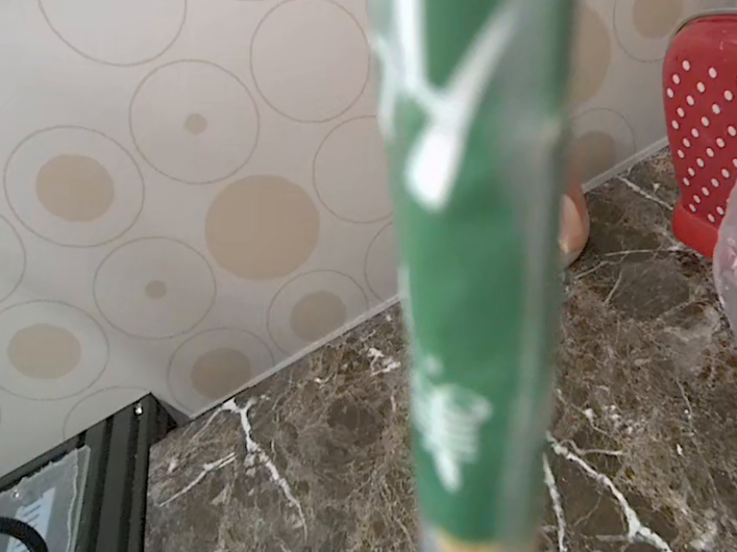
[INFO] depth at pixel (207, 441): 66 centimeters
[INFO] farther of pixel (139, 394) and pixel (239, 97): Pixel (139, 394)
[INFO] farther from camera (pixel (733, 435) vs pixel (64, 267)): Pixel (64, 267)
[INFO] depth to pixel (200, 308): 72 centimeters
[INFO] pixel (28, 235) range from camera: 65 centimeters
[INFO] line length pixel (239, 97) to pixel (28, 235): 21 centimeters
